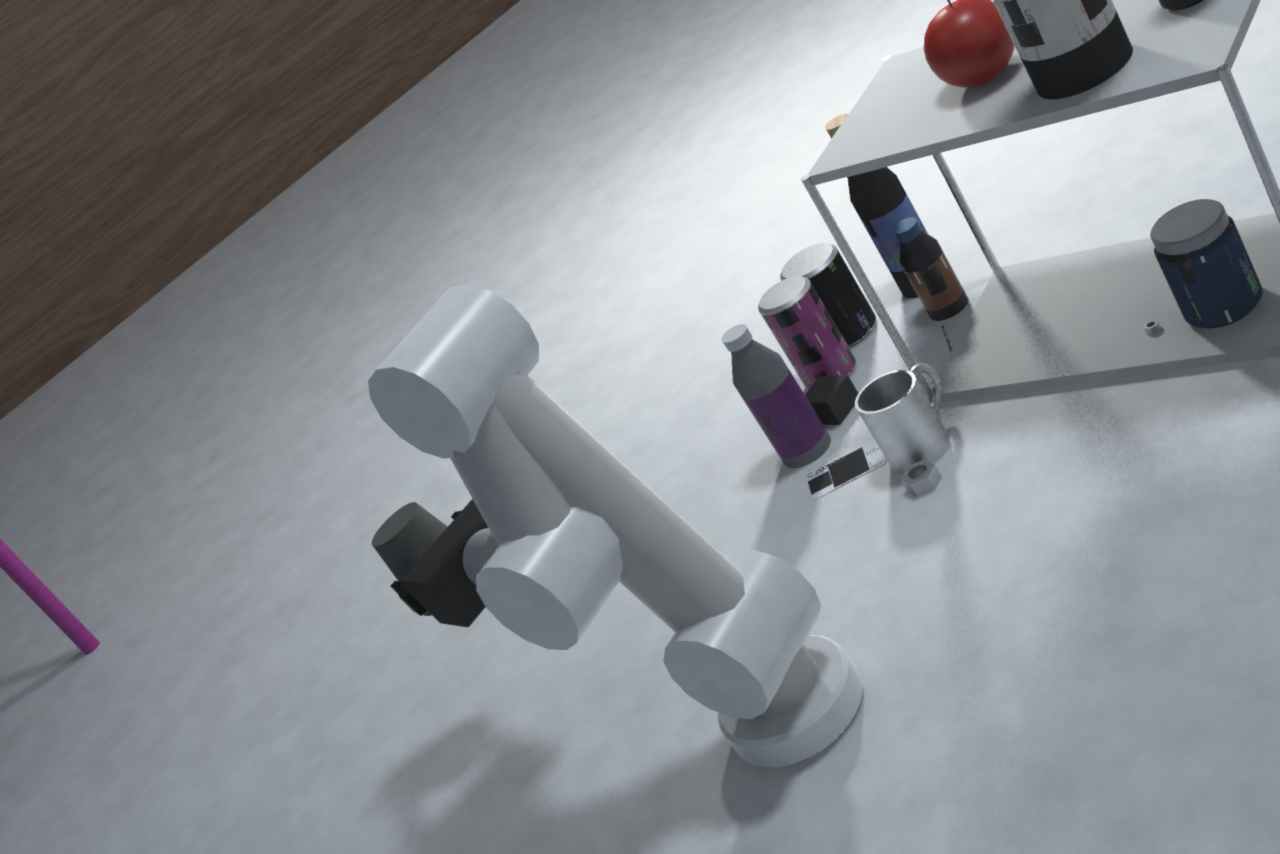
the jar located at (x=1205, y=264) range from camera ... 145 cm
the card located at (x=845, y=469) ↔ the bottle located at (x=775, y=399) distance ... 10 cm
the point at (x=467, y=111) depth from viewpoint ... 369 cm
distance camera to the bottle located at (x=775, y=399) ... 167 cm
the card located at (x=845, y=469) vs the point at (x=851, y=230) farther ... the point at (x=851, y=230)
